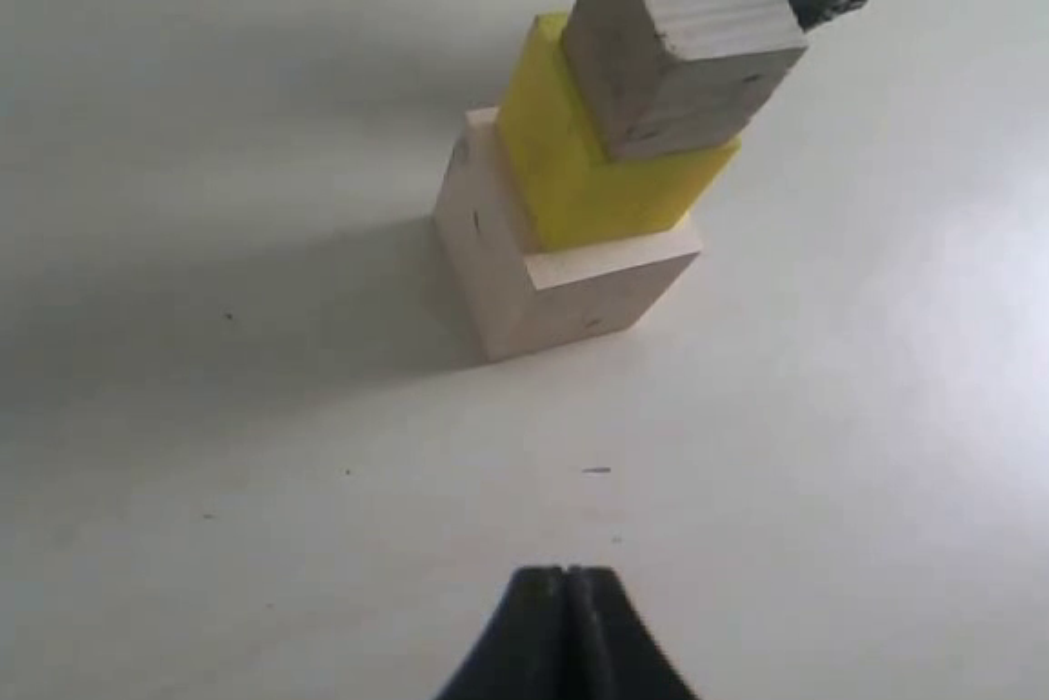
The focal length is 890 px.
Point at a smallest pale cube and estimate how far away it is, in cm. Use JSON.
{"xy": [533, 299], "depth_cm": 34.8}
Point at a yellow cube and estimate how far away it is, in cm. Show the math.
Pixel: (586, 199)
Edges: (505, 94), (677, 220)
Apparent span = sqrt((677 - 505)^2 + (220 - 94)^2) = 213 px
Physical span ≈ 8.1 cm
Depth = focal length * physical span / apparent span = 890 * 8.1 / 213 = 33.8 cm
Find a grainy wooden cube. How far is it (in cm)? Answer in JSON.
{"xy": [673, 73], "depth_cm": 25.6}
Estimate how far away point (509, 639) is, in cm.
9.4
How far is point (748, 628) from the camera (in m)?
0.40
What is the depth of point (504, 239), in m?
0.35
